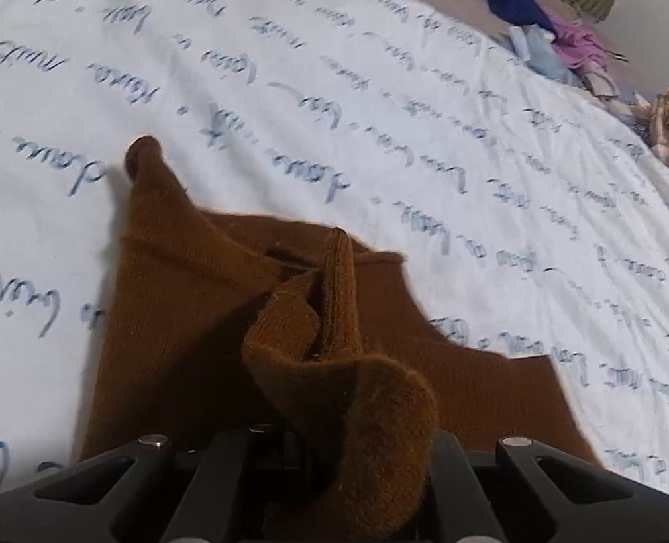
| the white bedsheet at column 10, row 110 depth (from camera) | 201 millimeters |
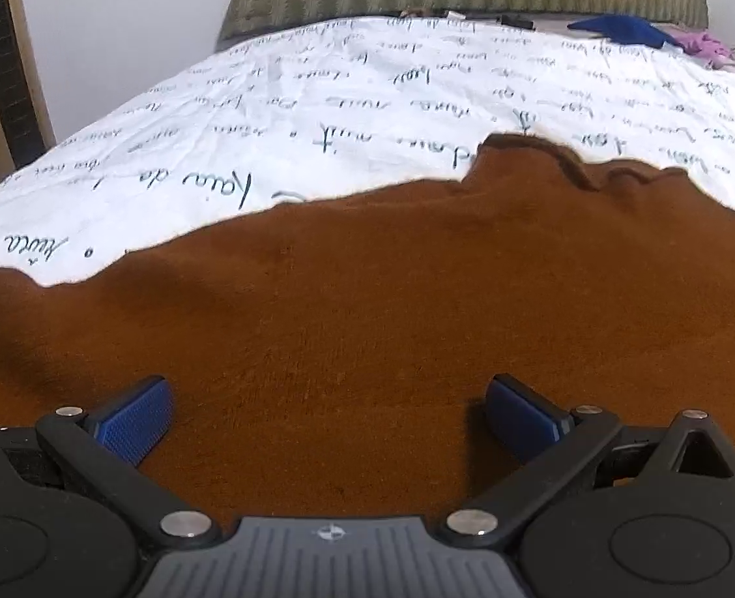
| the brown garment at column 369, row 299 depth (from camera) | 197 millimeters |
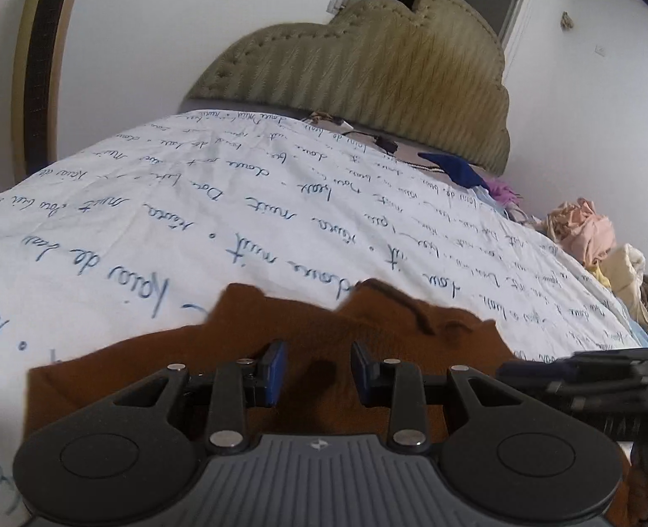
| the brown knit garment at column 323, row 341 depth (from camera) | 176 millimeters |
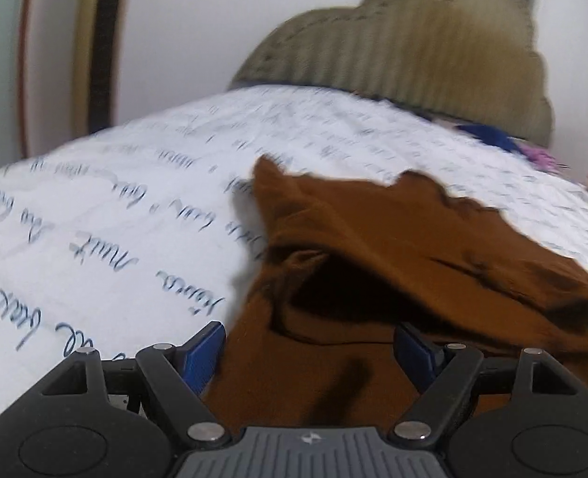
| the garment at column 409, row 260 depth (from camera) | 240 millimeters |
